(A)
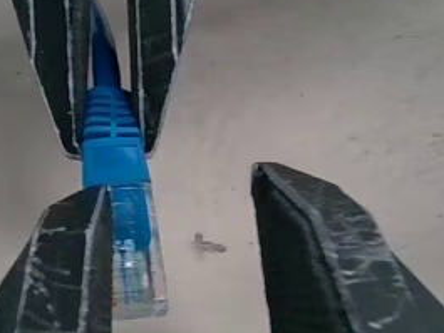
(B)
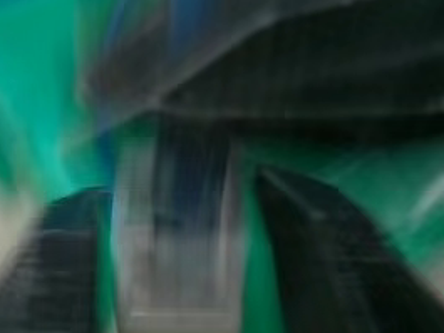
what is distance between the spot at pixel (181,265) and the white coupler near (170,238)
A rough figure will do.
4 millimetres
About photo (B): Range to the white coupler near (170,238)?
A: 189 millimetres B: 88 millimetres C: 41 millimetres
B
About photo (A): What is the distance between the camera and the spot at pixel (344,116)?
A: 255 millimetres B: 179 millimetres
B
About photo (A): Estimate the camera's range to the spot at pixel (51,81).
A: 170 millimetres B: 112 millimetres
B
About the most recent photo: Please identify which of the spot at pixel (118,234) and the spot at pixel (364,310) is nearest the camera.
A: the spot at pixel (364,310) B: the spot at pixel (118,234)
A
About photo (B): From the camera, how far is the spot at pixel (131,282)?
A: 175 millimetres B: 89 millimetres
B
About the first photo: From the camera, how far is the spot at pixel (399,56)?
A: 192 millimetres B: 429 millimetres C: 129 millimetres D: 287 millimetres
A
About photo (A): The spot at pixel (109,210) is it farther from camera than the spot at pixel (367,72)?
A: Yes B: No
B
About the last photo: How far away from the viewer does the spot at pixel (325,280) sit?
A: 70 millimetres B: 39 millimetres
A
